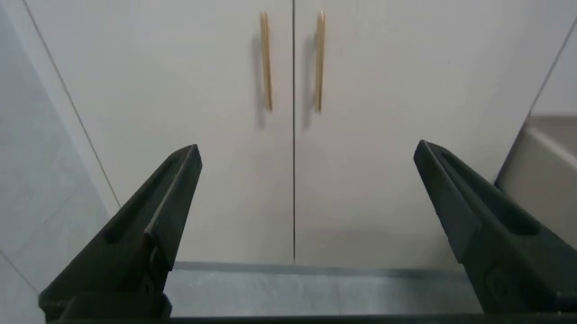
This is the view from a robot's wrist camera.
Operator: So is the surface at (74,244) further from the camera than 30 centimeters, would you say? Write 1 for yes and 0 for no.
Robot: 1
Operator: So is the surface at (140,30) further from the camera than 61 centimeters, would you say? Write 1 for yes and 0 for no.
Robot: 0
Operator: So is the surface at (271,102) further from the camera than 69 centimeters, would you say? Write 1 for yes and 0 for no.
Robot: 0
